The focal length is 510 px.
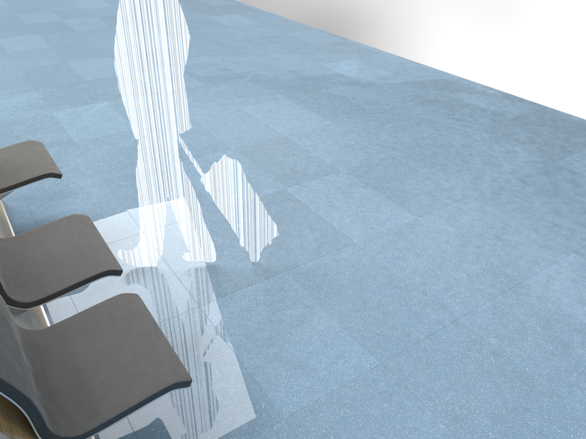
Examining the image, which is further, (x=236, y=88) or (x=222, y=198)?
(x=236, y=88)

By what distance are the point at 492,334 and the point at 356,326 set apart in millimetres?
621

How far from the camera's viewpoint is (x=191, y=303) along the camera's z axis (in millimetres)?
2444

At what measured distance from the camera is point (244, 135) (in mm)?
4140

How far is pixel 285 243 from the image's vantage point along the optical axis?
2886 millimetres

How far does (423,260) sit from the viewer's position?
2.78 m

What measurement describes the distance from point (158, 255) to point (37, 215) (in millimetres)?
959

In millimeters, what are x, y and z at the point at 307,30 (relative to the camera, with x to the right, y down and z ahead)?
(202, -2725, 7311)

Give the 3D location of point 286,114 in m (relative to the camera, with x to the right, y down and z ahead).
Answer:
(-0.06, -0.94, 4.54)

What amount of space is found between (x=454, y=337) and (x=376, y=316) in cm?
36

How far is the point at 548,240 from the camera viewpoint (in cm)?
298

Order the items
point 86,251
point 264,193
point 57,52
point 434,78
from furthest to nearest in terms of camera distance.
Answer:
point 57,52
point 434,78
point 264,193
point 86,251

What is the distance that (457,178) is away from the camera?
142 inches

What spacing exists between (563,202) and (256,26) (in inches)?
215

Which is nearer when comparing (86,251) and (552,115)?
(86,251)

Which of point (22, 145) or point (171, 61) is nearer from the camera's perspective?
point (171, 61)

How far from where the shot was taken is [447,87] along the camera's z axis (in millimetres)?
5301

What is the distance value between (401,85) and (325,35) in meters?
2.24

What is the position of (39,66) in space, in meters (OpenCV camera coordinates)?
(-2.77, -1.67, 5.54)

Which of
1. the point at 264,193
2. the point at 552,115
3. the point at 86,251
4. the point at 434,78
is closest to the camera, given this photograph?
the point at 86,251

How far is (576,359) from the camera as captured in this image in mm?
2210

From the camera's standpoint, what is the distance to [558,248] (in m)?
2.91

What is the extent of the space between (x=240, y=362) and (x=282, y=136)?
2.37 m
